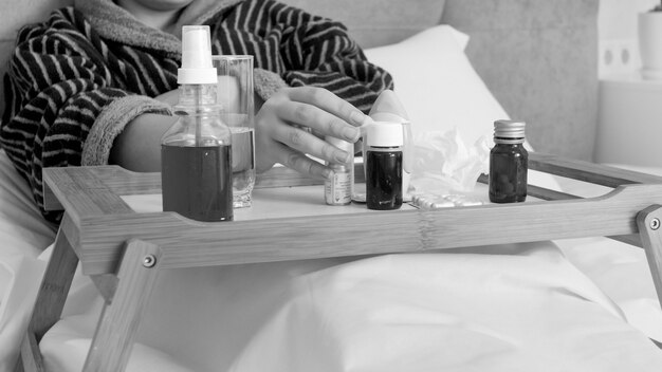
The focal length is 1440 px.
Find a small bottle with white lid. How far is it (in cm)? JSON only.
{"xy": [384, 165], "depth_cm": 125.6}
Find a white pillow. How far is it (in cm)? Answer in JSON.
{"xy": [445, 88], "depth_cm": 197.2}
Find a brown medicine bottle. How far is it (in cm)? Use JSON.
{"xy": [508, 163], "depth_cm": 130.9}
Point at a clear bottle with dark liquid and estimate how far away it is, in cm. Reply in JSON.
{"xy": [197, 147], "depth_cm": 118.8}
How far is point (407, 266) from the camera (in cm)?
122.2
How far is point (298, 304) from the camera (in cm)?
118.7
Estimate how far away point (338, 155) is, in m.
1.289
